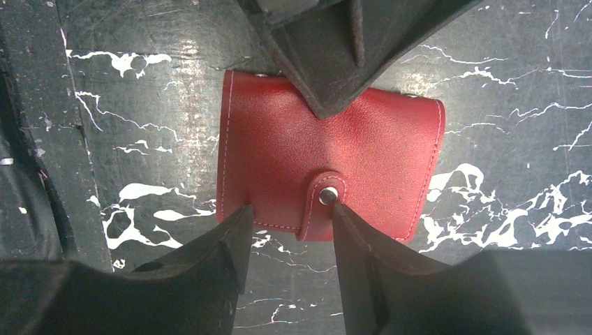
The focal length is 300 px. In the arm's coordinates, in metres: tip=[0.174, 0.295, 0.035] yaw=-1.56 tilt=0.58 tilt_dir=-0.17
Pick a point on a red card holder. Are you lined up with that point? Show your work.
Red card holder: pixel (328, 146)
Where the gripper would land: (292, 209)
Gap right in the image: about 0.016 m
Gap up in the image: about 0.031 m
Image right, in the arm's axes = (cos(yaw), sin(yaw)) = (cos(-1.56), sin(-1.56)) = (0.011, -1.000)
Image up, in the arm's axes = (-sin(yaw), cos(yaw)) = (1.000, 0.011)
Move = gap right * image right + gap up * image up = 0.016 * (0.011, -1.000) + 0.031 * (1.000, 0.011) = (0.031, -0.016) m
Goal = tip + move = (0.174, 0.295) + (0.031, -0.016) = (0.205, 0.279) m
Length of the move = sqrt(0.031^2 + (-0.016)^2) = 0.035 m
Lined up (within 0.02 m)? 0.035 >= 0.02, so no
